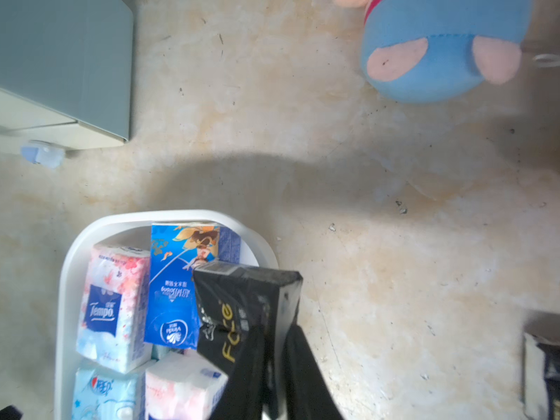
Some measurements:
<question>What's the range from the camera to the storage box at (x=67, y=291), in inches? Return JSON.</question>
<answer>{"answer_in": 6.3}</answer>
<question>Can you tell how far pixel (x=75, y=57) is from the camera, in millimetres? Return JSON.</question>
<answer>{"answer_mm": 174}</answer>
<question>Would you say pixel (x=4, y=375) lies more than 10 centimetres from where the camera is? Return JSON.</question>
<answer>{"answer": true}</answer>
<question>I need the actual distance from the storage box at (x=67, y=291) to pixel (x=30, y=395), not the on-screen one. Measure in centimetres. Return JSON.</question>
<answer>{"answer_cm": 19.8}</answer>
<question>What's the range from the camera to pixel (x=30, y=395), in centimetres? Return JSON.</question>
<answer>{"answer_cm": 24.3}</answer>
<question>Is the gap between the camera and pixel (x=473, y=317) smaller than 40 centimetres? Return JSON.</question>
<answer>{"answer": true}</answer>
